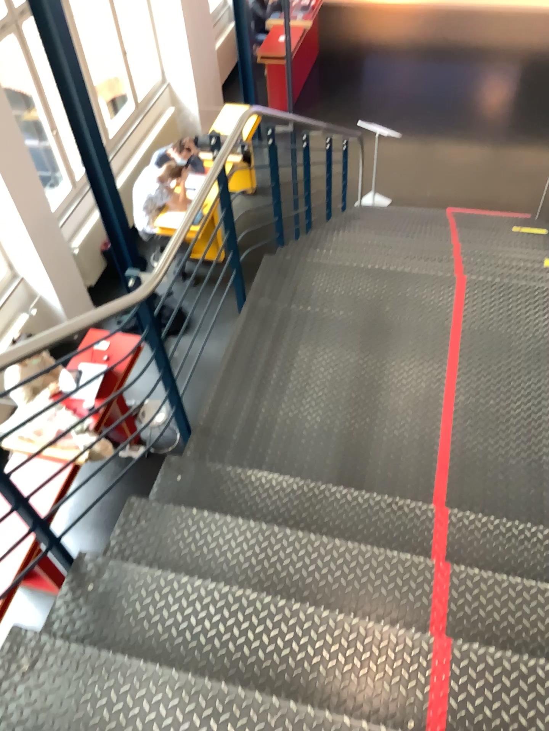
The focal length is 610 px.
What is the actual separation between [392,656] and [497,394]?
1.52 meters

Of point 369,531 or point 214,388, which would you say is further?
point 214,388

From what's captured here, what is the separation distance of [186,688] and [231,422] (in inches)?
56.1

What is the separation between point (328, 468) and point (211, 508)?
1.92 feet

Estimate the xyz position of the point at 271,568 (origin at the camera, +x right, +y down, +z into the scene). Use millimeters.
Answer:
(-5, 702, 2039)

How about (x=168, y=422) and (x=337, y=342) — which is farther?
(x=337, y=342)

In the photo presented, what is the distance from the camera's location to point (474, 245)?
169 inches

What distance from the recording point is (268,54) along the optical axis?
155 inches

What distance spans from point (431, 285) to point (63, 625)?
2.53m

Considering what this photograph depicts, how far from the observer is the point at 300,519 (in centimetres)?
231

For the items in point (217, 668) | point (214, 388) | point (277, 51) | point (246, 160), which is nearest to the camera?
point (217, 668)

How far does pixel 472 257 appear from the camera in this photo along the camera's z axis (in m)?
4.02

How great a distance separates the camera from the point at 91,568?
1943 millimetres

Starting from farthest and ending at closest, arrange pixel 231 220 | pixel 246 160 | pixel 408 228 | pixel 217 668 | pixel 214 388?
pixel 408 228 > pixel 246 160 > pixel 231 220 > pixel 214 388 > pixel 217 668

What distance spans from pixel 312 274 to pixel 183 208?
1322mm

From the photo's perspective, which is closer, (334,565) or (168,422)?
(334,565)

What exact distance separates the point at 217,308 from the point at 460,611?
185cm

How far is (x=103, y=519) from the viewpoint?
2.19m

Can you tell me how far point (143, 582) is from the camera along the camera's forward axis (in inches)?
74.4

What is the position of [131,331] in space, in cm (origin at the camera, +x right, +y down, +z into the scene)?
(-53, -10, 229)

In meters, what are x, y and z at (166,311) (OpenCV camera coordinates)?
(-0.43, -0.19, 2.47)

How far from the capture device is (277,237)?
395 centimetres

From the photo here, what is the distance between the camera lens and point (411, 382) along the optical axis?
2.95 metres
